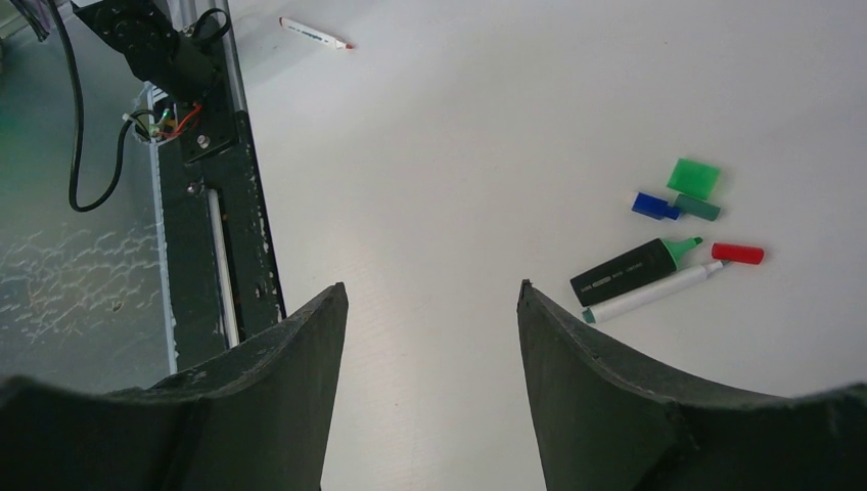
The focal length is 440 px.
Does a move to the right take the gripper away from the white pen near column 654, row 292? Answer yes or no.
no
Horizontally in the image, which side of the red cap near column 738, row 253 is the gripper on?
left
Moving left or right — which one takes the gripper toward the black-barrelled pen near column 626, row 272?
right
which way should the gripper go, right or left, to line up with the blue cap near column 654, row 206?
right
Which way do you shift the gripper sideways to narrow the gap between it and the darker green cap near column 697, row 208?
right
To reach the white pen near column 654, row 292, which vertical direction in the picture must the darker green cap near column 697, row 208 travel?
down
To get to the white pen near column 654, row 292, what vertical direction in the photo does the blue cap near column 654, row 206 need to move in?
down
